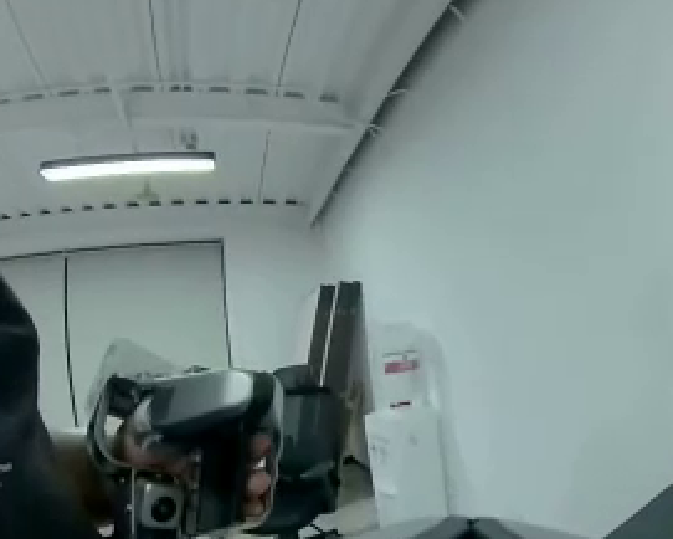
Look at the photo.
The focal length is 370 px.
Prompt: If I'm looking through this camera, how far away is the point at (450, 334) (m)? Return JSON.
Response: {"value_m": 1.63}

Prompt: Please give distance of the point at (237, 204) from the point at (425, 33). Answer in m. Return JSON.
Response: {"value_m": 2.90}

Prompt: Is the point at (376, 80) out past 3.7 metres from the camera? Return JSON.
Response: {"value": false}

